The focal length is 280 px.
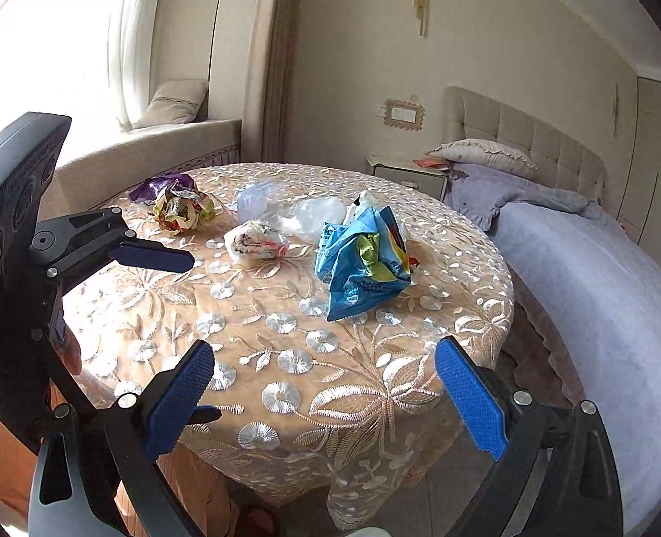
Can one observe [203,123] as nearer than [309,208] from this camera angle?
No

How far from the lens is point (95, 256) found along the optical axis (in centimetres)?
11.6

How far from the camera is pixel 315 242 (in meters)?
0.349

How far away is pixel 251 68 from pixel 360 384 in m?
1.384

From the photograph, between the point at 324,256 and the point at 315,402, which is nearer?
the point at 315,402

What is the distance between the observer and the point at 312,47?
1.377 m

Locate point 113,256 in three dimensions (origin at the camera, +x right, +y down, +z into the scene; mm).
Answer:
(-132, -7, 129)

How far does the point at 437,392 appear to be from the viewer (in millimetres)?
170

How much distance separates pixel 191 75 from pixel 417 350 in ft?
5.950

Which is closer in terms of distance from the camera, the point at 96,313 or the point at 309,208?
the point at 96,313

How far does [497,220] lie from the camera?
3.289 ft

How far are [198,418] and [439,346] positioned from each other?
0.111m

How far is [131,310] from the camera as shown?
0.666 ft

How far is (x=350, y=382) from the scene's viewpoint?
173mm

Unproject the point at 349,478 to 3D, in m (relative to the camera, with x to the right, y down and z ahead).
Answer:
(0.015, 0.160, 0.164)

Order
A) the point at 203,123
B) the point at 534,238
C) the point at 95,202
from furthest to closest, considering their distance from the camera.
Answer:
1. the point at 203,123
2. the point at 534,238
3. the point at 95,202

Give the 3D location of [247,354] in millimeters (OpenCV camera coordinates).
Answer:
(-60, 63, 187)

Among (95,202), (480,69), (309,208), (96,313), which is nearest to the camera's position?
(96,313)

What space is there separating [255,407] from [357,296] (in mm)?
121

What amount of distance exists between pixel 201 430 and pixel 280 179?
557 mm

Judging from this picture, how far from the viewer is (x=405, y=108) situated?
5.263 ft

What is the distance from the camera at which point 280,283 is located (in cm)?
26.9

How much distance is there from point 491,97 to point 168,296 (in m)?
2.241
